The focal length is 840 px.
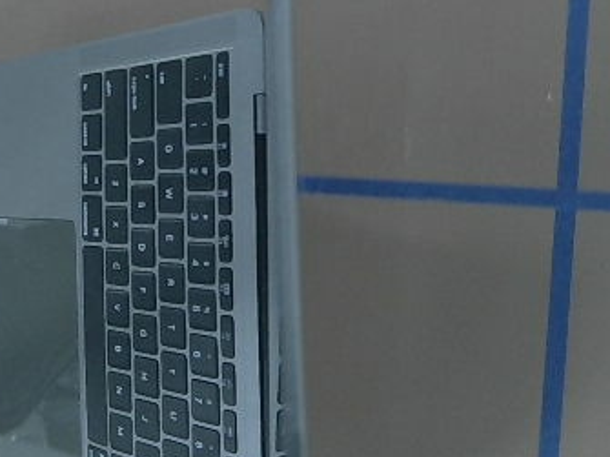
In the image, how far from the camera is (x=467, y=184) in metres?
0.455

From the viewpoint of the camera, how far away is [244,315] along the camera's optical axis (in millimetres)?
341

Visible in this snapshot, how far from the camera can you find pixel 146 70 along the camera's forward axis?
37.4cm

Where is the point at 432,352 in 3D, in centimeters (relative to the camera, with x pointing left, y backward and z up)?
(-6.8, -46.7, -6.6)

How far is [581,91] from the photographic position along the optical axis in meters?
0.441

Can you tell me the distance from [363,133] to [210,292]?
152 mm

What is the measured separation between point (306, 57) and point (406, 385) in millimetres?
187

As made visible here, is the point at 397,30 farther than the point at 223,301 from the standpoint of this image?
Yes

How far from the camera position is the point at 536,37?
44.2 cm

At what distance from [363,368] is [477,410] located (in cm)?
6.4

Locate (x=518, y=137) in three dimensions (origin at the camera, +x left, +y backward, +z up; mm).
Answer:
(-110, -449, 48)

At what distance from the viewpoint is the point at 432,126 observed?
1.495 feet

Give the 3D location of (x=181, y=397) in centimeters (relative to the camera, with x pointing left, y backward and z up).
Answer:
(5.5, -37.3, -7.5)

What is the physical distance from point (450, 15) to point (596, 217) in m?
0.128

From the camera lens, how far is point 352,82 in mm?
461

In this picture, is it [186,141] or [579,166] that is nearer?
[186,141]

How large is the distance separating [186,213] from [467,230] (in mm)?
168

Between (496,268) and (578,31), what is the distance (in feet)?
0.420

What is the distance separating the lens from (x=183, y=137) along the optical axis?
357mm

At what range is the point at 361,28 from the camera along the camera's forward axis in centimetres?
45.7
